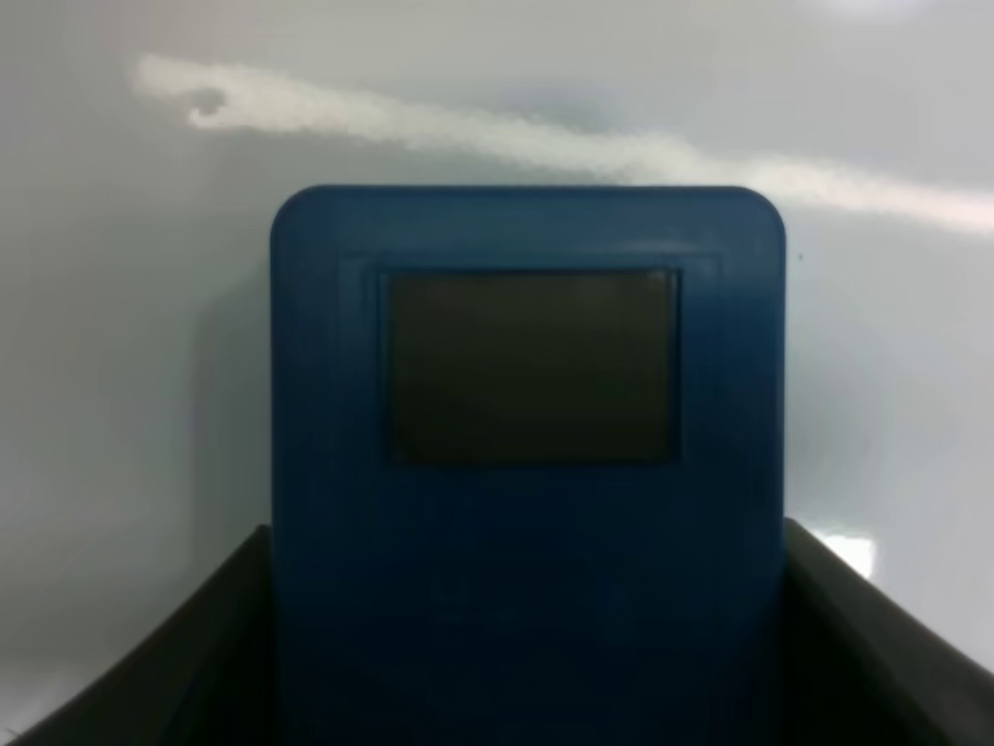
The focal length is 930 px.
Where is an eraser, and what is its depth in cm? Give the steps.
Pixel: (528, 451)
Edge pixels: (276, 465), (782, 467)
Apparent size = sqrt((782 - 276)^2 + (467 - 465)^2) = 506 px
Actual size ≈ 5.2 cm
Depth = focal length * actual size / apparent size = 930 * 5.2 / 506 = 9.6 cm
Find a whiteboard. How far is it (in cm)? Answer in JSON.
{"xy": [142, 311], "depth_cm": 11.6}
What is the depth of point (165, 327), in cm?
11.6
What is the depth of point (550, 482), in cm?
9.6
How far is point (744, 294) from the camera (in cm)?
9.6
